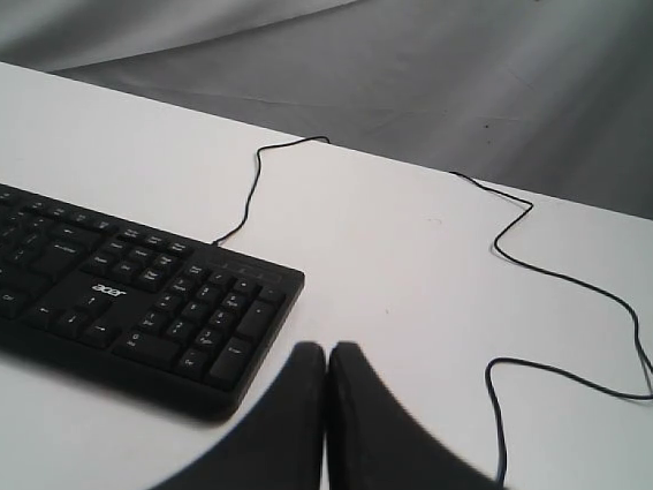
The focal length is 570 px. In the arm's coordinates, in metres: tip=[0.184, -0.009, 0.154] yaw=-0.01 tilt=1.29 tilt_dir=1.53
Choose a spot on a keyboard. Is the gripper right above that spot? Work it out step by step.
Keyboard: pixel (124, 295)
Spot straight below the gripper: below the image
Error right in the image ≈ -0.105 m
Error up in the image ≈ 0.207 m
Image right, in the arm's axes = (cos(yaw), sin(yaw)) = (cos(-0.01), sin(-0.01)) = (1.000, -0.010)
Image up, in the arm's axes = (-sin(yaw), cos(yaw)) = (0.010, 1.000)
Move = error right × image right + error up × image up = -0.105 × (1.000, -0.010) + 0.207 × (0.010, 1.000) = (-0.103, 0.208) m
New position = tip + move = (0.184, -0.009) + (-0.103, 0.208) = (0.081, 0.199) m
Length of the move = √((-0.103)² + 0.208²) = 0.232 m
Lined up (within 0.02 m)? 0.232 ≥ 0.02, so no
